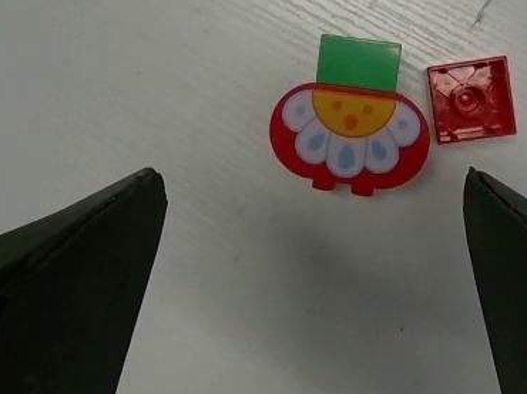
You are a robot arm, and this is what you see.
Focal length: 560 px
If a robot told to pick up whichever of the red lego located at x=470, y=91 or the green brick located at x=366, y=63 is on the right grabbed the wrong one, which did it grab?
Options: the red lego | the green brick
the green brick
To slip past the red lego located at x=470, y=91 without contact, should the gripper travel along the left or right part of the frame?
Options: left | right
left
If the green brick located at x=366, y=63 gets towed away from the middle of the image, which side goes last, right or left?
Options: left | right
left
